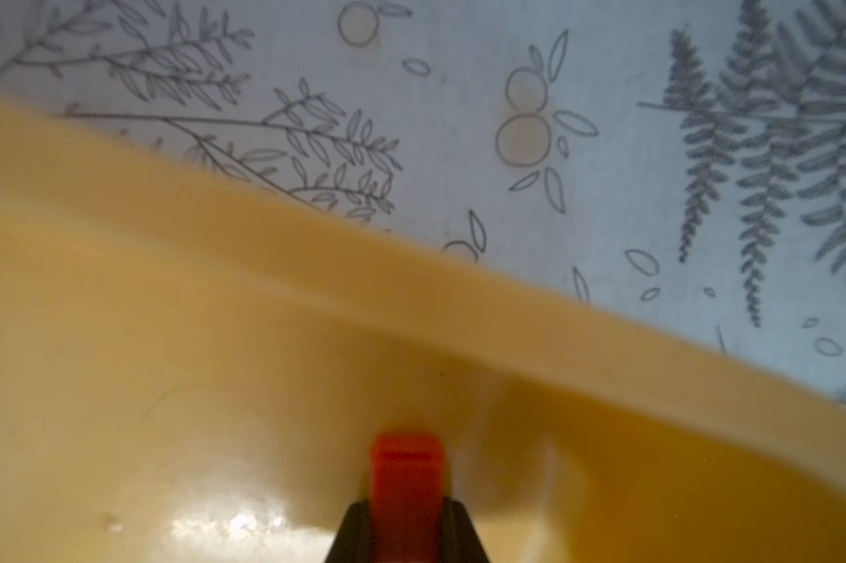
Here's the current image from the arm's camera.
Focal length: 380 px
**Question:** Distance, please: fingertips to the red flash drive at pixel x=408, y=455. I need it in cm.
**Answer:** around 2.0 centimeters

